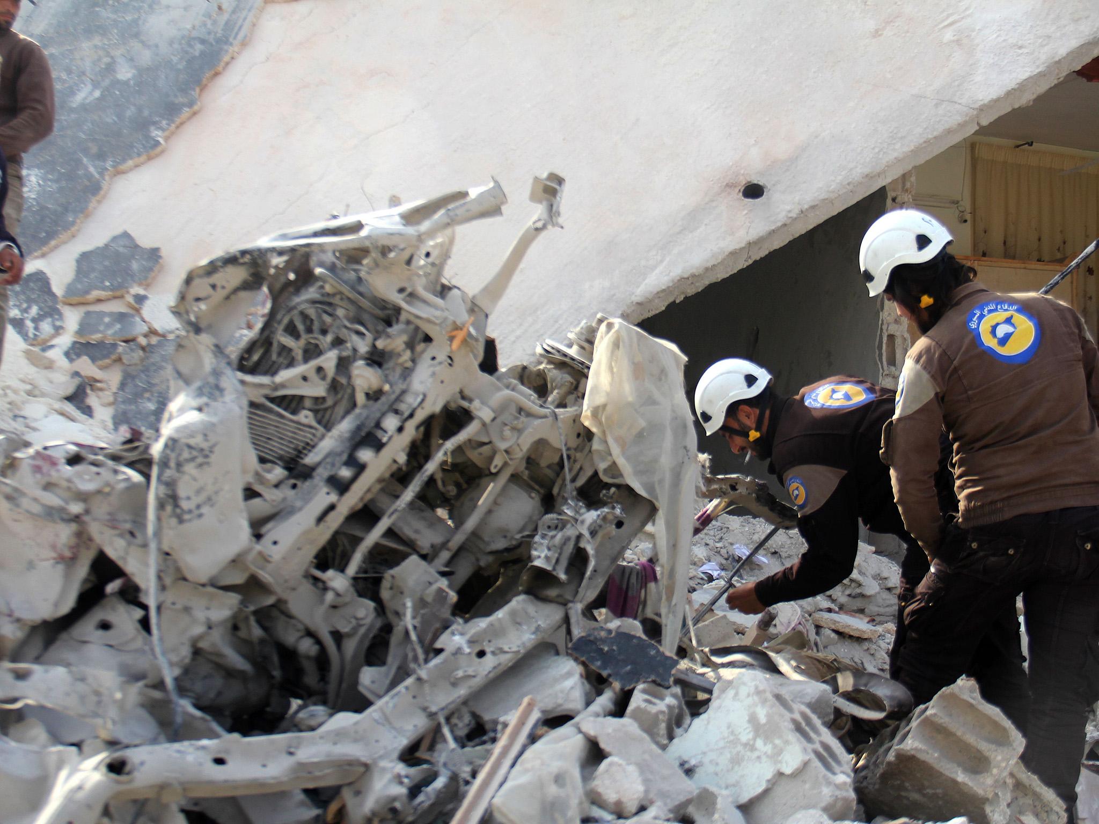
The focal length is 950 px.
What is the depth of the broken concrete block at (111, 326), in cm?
469.1
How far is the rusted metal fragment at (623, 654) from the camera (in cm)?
249.4
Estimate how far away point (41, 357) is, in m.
4.574
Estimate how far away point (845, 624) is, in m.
4.285
